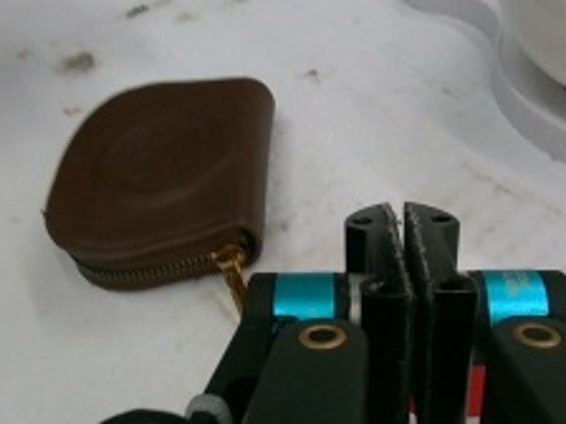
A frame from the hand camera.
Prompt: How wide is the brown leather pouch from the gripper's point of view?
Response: approximately 3.3in

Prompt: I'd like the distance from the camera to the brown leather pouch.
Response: approximately 8.0in

